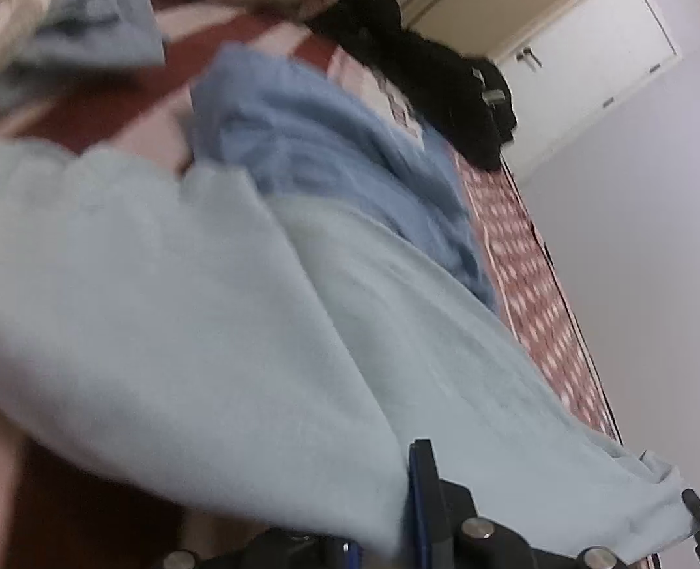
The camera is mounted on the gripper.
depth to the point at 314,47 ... 68 cm.
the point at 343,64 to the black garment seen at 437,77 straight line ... 21 cm.
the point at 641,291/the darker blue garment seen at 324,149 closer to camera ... The darker blue garment seen at 324,149.
